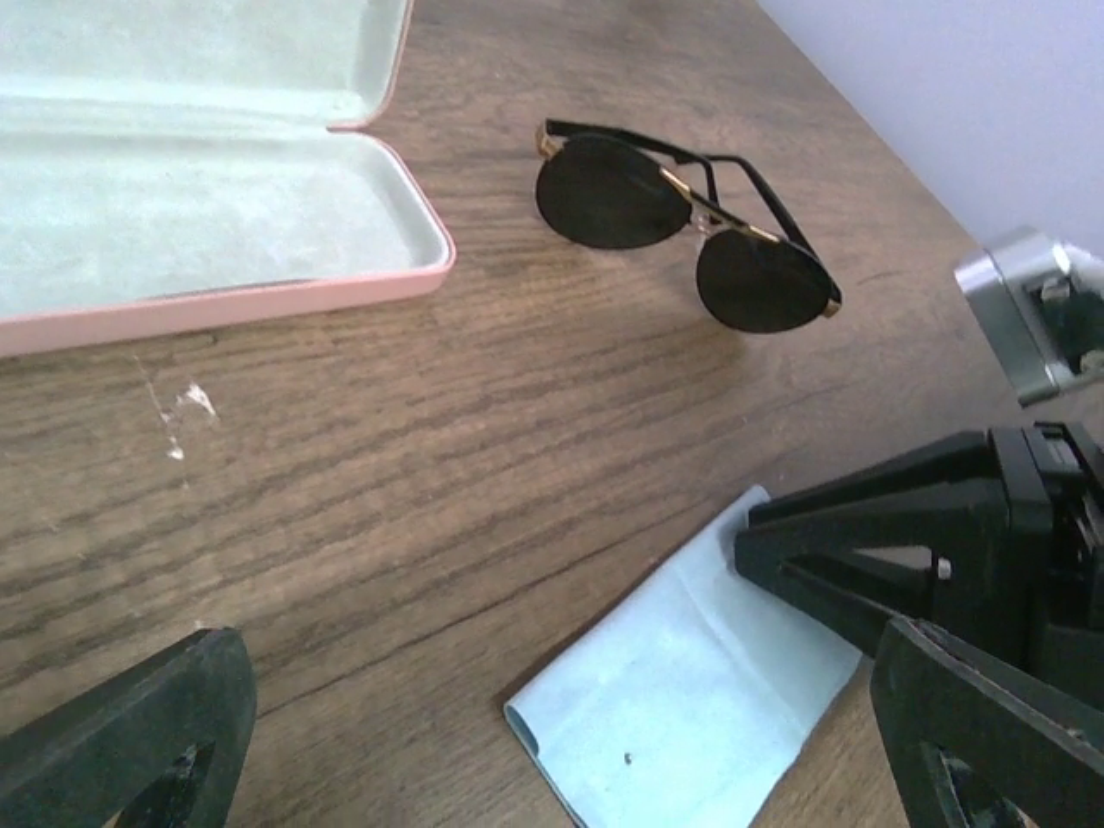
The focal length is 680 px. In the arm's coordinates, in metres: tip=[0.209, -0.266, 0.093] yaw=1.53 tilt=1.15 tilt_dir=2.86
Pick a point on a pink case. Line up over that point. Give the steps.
Pink case: pixel (197, 180)
Where the gripper would land: (392, 770)
Offset right in the picture ≈ -0.090 m
Offset up in the picture ≈ 0.162 m
Picture right, in the arm's axes = (cos(yaw), sin(yaw)) = (cos(1.53), sin(1.53)) = (0.041, 0.999)
Picture up, in the arm's axes = (-sin(yaw), cos(yaw)) = (-0.999, 0.041)
Move = offset right * picture right + offset up * picture up = -0.090 * (0.041, 0.999) + 0.162 * (-0.999, 0.041) = (-0.166, -0.083) m
Target = tip + move = (0.209, -0.266) + (-0.166, -0.083) = (0.043, -0.349) m
Distance to move = sqrt((-0.166)^2 + (-0.083)^2) = 0.186 m
Lined up before the move (within 0.02 m)? 0.186 >= 0.02, so no
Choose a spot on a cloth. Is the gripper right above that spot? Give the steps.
Cloth: pixel (668, 720)
Where the gripper would land: (392, 770)
Offset right in the picture ≈ 0.077 m
Offset up in the picture ≈ 0.019 m
Picture right, in the arm's axes = (cos(yaw), sin(yaw)) = (cos(1.53), sin(1.53)) = (0.041, 0.999)
Picture up, in the arm's axes = (-sin(yaw), cos(yaw)) = (-0.999, 0.041)
Move = offset right * picture right + offset up * picture up = 0.077 * (0.041, 0.999) + 0.019 * (-0.999, 0.041) = (-0.016, 0.078) m
Target = tip + move = (0.209, -0.266) + (-0.016, 0.078) = (0.193, -0.188) m
Distance to move = sqrt((-0.016)^2 + 0.078^2) = 0.080 m
Lined up (within 0.02 m)? 0.080 >= 0.02, so no
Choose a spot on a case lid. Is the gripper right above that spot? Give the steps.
Case lid: pixel (304, 61)
Where the gripper would land: (392, 770)
Offset right in the picture ≈ -0.071 m
Offset up in the picture ≈ 0.203 m
Picture right, in the arm's axes = (cos(yaw), sin(yaw)) = (cos(1.53), sin(1.53)) = (0.041, 0.999)
Picture up, in the arm's axes = (-sin(yaw), cos(yaw)) = (-0.999, 0.041)
Move = offset right * picture right + offset up * picture up = -0.071 * (0.041, 0.999) + 0.203 * (-0.999, 0.041) = (-0.206, -0.063) m
Target = tip + move = (0.209, -0.266) + (-0.206, -0.063) = (0.003, -0.329) m
Distance to move = sqrt((-0.206)^2 + (-0.063)^2) = 0.215 m
Lined up (within 0.02 m)? 0.215 >= 0.02, so no
